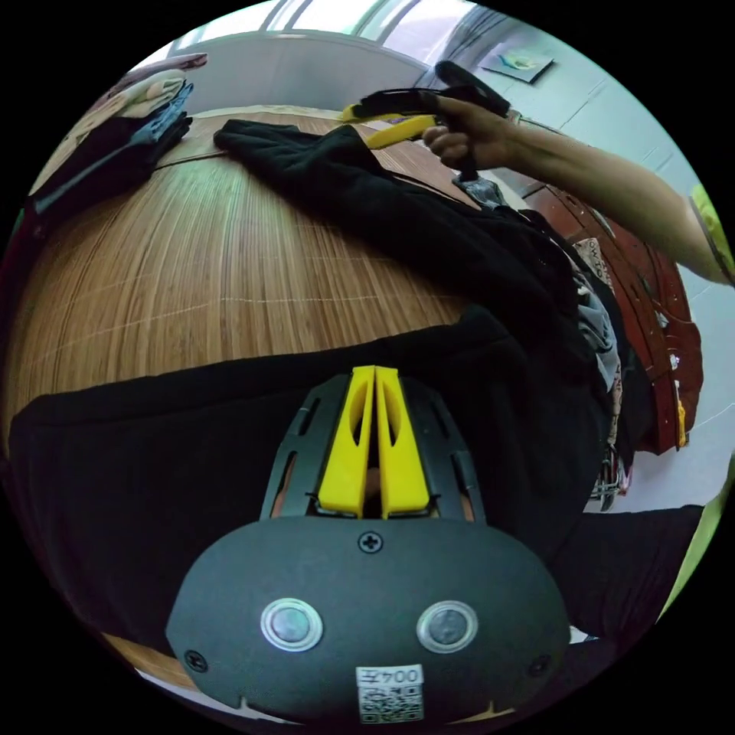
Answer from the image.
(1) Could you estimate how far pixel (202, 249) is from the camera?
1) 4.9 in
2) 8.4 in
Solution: 2)
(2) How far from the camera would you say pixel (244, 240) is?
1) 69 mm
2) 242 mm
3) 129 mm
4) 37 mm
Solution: 2)
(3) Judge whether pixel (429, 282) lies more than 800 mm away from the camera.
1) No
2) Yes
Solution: 1)
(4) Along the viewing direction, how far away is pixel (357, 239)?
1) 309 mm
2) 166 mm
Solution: 1)
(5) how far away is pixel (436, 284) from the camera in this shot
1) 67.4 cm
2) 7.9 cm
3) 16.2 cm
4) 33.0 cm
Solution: 4)
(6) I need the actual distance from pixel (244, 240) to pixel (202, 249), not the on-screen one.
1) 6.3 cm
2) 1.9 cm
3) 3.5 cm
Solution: 1)
